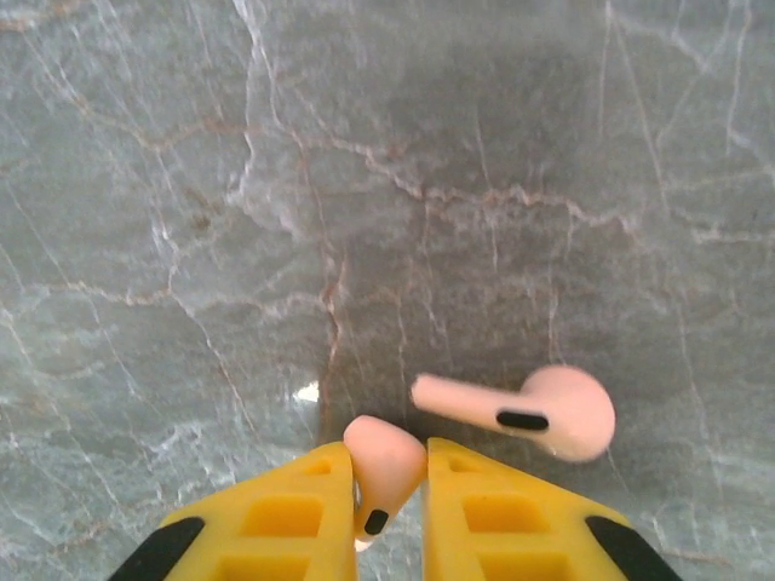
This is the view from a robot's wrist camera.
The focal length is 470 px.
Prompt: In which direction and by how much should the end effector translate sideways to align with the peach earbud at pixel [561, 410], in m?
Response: right 0.025 m

